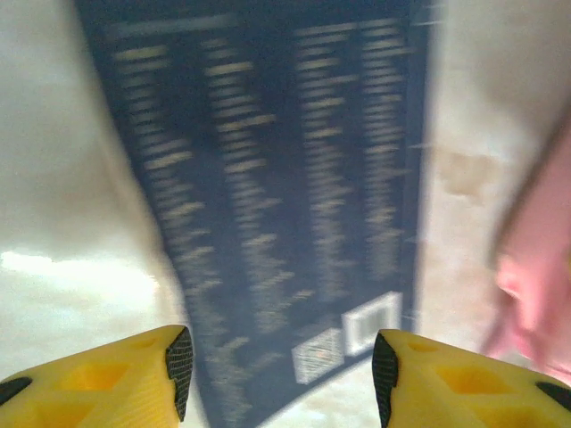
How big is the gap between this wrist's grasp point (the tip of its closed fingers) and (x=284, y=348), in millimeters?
86

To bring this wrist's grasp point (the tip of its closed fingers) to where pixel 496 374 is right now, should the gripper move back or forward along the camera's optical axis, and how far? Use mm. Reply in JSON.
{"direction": "back", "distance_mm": 26}

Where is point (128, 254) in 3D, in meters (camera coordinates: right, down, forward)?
(-0.053, 0.014, 0.121)

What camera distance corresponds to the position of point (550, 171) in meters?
0.217

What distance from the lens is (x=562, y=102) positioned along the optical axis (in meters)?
0.206

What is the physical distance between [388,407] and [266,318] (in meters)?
0.082

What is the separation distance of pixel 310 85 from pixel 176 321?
10.5 centimetres

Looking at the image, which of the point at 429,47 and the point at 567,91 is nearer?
the point at 429,47

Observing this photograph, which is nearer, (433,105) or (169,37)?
(169,37)

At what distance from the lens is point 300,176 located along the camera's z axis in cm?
14.0

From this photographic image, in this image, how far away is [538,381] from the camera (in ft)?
0.210

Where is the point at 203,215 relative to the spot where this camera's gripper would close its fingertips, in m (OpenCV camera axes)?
(-0.030, -0.034, 0.034)

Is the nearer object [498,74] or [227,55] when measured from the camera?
[227,55]

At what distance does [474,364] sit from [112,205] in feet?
0.355

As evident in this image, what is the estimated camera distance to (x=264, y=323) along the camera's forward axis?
0.526 ft

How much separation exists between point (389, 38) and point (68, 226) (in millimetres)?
134

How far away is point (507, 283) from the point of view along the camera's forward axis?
23.4cm

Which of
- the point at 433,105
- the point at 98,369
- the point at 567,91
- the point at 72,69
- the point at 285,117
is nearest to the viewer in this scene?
the point at 98,369

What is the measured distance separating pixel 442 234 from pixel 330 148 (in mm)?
100

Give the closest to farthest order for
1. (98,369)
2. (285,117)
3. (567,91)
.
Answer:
1. (98,369)
2. (285,117)
3. (567,91)

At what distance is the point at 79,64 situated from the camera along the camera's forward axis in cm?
9.6

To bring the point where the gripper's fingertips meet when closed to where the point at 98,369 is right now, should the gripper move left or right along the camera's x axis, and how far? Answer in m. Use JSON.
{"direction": "left", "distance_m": 0.040}

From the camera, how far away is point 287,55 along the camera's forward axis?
0.120 meters

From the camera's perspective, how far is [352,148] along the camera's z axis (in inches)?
5.78

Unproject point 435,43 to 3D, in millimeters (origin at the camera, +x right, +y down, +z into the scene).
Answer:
(66, -73, 148)

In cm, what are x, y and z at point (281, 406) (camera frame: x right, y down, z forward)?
(0.0, 10.4, 18.8)

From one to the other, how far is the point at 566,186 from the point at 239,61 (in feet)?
0.701
